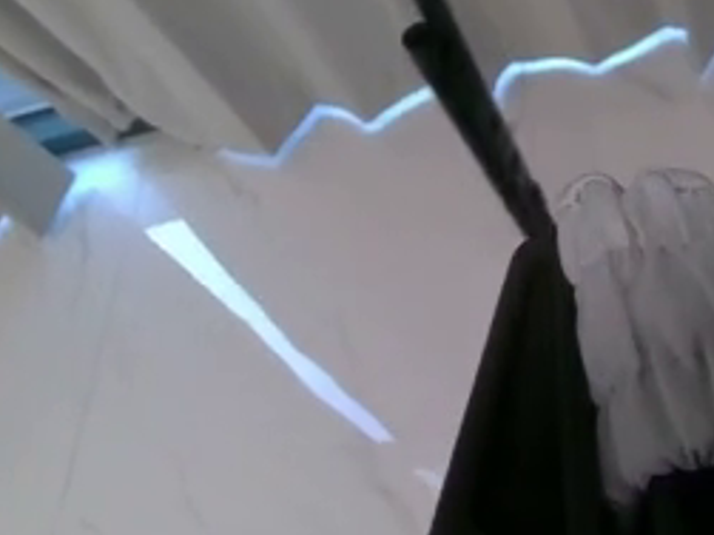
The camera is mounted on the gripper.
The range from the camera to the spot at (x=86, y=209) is 6ft.
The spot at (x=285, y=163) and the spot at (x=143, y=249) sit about 1ft from each other.
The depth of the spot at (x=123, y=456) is 5ft.
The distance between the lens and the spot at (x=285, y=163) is 6ft.
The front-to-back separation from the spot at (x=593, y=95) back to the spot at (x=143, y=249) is 1ft.
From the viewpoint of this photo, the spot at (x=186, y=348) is 5ft away.
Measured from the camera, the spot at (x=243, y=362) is 5ft away.
